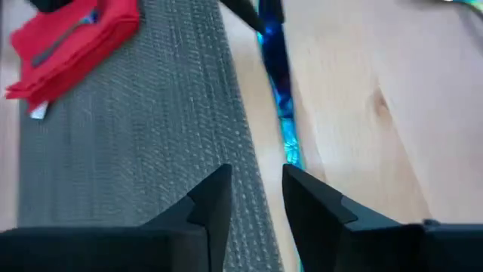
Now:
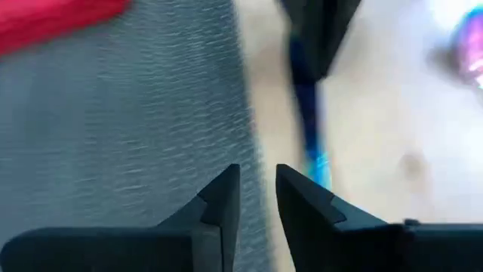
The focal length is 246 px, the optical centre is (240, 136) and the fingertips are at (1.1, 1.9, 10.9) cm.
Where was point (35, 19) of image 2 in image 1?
[75, 59]
